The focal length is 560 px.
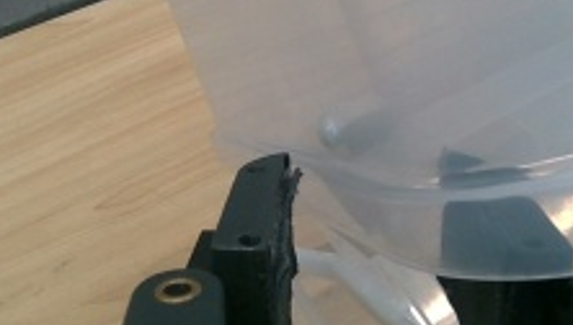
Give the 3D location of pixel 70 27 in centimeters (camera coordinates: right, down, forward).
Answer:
(-16.3, -10.3, 43.3)

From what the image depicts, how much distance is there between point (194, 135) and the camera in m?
0.366

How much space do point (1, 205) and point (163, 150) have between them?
0.100 m

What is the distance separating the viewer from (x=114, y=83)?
0.395 meters

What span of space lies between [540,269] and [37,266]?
299mm

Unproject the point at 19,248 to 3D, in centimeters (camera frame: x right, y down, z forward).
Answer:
(-15.1, 4.9, 32.2)

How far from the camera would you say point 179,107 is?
0.380 meters

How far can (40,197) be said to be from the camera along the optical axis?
34.2 cm

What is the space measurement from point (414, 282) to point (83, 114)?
240 millimetres

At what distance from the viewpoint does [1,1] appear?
138.6 centimetres

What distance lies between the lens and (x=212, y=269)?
77mm

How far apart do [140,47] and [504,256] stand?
380 mm

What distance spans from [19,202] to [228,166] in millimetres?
126

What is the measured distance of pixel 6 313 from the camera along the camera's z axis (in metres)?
0.300

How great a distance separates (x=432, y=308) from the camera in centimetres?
28.6

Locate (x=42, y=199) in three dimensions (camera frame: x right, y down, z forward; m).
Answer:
(-0.145, 0.022, 0.341)

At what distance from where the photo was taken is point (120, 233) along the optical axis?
32.5 cm
